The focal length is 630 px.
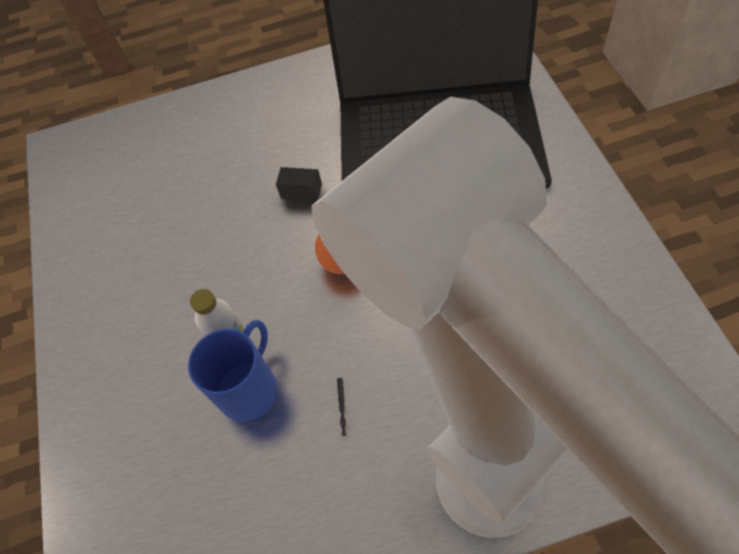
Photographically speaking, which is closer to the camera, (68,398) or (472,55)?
(68,398)

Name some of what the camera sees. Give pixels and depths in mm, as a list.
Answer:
- mug [229, 367]: 884 mm
- block [298, 184]: 996 mm
- laptop [430, 66]: 1064 mm

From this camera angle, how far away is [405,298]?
1.212ft

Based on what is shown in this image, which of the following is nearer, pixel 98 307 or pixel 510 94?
pixel 98 307

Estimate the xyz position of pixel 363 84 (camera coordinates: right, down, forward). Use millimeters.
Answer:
(-10, -332, 1087)

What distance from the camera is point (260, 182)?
1058mm

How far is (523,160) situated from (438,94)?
774mm

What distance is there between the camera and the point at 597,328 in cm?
35.2

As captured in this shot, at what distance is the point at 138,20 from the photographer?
2.580m

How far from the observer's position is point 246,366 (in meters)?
0.890

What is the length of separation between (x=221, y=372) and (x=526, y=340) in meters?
0.606

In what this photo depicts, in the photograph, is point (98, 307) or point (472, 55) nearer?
point (98, 307)

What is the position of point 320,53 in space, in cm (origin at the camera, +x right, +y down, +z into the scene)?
(-9.4, -42.6, 120.0)

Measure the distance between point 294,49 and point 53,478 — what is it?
193.3cm

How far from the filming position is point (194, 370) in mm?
791

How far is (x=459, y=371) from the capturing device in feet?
1.540

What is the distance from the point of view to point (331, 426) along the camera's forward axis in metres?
0.839

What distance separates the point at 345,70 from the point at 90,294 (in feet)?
1.804
